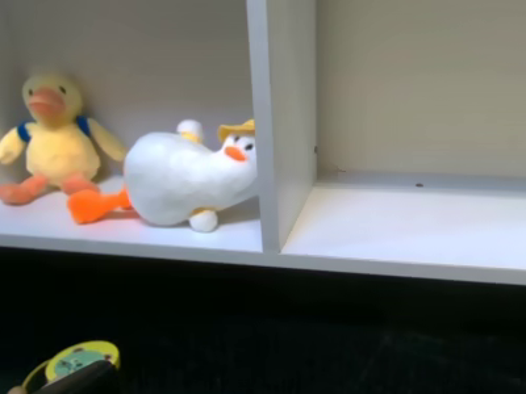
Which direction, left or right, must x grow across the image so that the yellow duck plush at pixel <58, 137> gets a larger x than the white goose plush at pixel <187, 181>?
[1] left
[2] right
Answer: 1
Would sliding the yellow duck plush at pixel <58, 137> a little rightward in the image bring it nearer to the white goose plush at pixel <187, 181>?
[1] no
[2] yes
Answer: 2
